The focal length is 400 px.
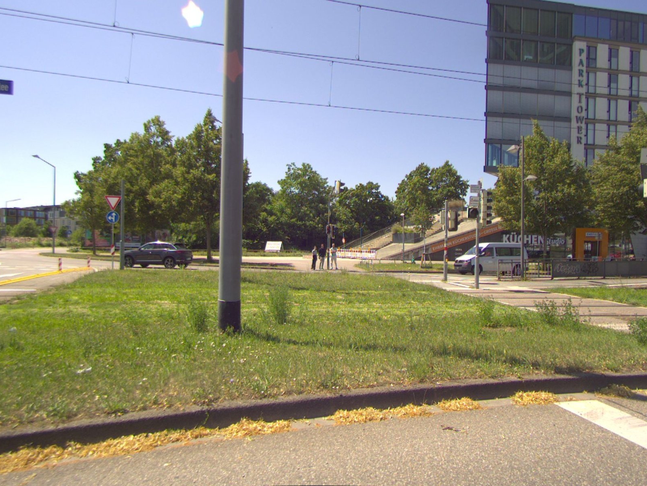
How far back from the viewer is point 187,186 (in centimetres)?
3363

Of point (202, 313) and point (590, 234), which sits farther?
point (590, 234)

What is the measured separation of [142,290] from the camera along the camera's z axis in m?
10.4

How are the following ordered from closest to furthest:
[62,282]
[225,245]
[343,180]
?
[62,282] < [343,180] < [225,245]

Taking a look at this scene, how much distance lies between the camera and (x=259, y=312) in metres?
6.02

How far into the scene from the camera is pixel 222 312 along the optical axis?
6522mm

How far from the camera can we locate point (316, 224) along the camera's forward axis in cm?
6852

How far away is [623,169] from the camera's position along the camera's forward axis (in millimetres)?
34172

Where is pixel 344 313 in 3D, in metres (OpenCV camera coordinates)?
(0.44, 1.40, 8.31)

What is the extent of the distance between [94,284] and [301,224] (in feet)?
194

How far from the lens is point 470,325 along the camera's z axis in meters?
7.66

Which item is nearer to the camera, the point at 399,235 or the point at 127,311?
the point at 127,311

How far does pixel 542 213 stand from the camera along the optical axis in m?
30.9

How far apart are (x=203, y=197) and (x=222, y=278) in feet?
69.9

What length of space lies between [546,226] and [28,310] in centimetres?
3350

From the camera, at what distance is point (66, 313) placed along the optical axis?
6.97 meters

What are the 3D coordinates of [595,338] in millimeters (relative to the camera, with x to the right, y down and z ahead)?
(3848, 1299, 5677)

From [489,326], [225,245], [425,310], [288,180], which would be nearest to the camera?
[489,326]

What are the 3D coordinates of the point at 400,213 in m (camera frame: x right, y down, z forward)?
(14.87, -5.57, 77.66)

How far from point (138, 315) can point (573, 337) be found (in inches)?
280

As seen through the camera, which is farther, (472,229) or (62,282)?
(472,229)

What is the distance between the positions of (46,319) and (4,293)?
4326 millimetres

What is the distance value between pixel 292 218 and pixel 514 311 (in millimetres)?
60739
